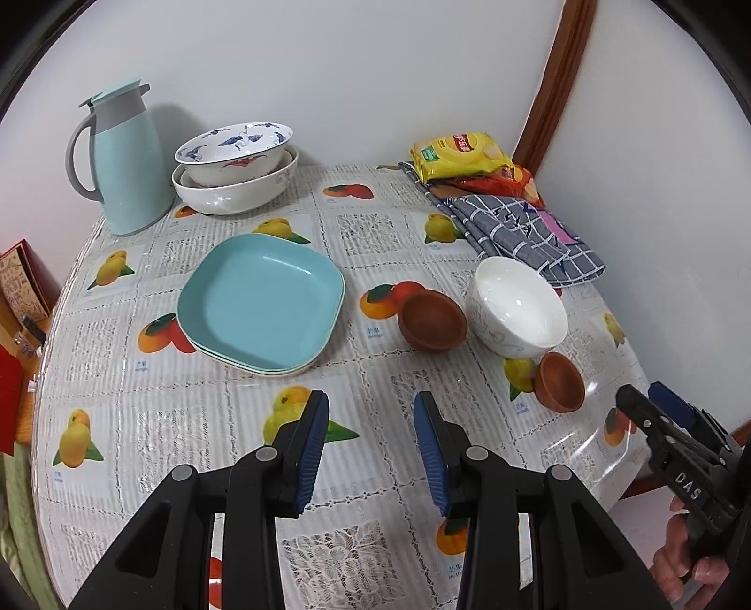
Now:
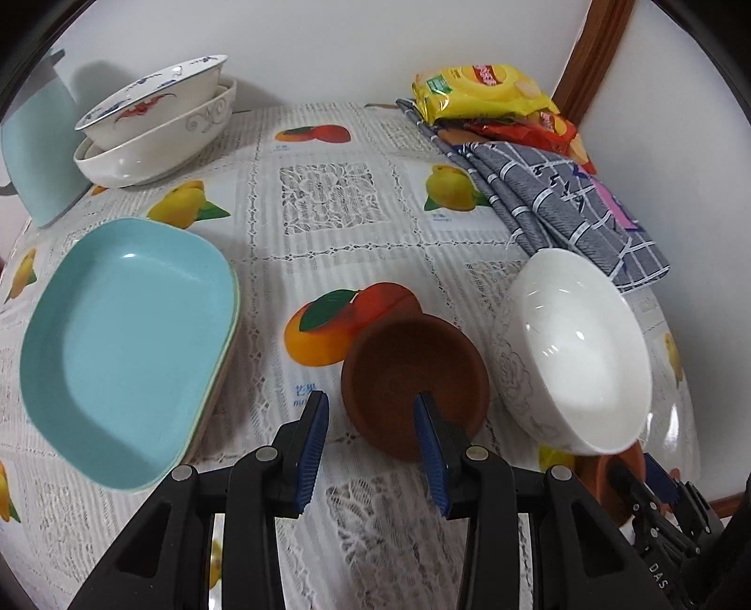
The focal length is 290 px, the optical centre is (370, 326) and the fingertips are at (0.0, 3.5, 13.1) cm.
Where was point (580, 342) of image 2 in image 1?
[520, 307]
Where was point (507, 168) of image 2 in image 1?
[474, 213]
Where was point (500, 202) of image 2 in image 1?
[471, 235]
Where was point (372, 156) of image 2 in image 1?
[390, 209]
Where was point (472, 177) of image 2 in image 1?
[453, 220]
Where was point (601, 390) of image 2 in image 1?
[537, 331]
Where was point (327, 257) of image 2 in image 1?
[374, 268]
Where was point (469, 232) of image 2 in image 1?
[452, 255]
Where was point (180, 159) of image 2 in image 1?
[265, 201]
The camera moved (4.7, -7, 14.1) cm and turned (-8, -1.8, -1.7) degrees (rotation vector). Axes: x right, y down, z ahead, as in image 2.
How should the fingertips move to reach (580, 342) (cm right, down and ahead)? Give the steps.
Same point in image 1: (520, 307)
Lens distortion: too large to triangulate
Estimated depth ~ 16.3 cm
Right of the camera ~ 14.7 cm
Down from the camera ~ 1.1 cm
Offset = (right, down, depth) - fingertips = (14.7, 1.1, 16.3) - (0.0, 3.5, 13.1) = (14.7, -2.4, 3.2) cm
Between the fingers? no
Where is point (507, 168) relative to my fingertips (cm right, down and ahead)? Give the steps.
Same point in image 1: (474, 213)
Lens distortion: too large to triangulate
Estimated depth ~ 20.7 cm
Right of the camera ~ 12.2 cm
Down from the camera ~ -14.1 cm
Offset = (right, down, depth) - fingertips = (12.2, -14.1, 20.7) - (0.0, 3.5, 13.1) = (12.2, -17.6, 7.6) cm
Between the fingers? no
